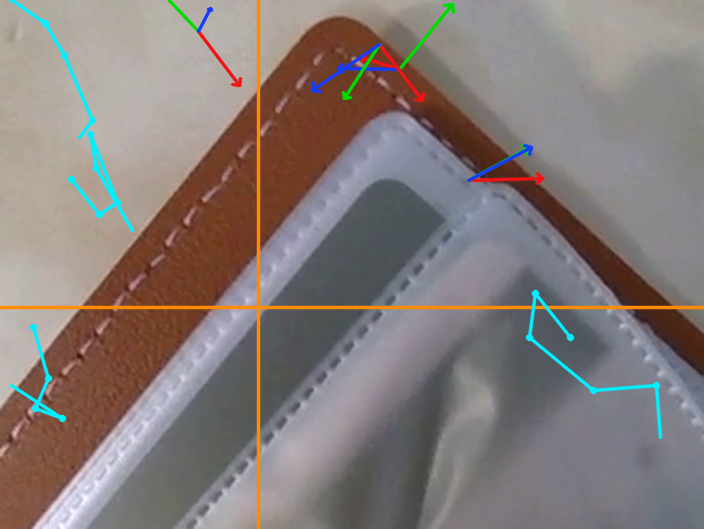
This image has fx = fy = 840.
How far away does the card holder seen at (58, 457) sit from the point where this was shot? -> 89 millimeters.
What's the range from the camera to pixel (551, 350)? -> 84 millimeters.
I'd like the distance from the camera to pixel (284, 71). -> 93 millimeters.
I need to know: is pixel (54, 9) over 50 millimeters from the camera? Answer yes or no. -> Yes.
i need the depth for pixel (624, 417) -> 85 millimeters.
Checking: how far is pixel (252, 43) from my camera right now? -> 94 millimeters.
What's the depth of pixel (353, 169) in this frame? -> 85 millimeters.
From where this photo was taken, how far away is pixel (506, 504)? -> 86 millimeters.
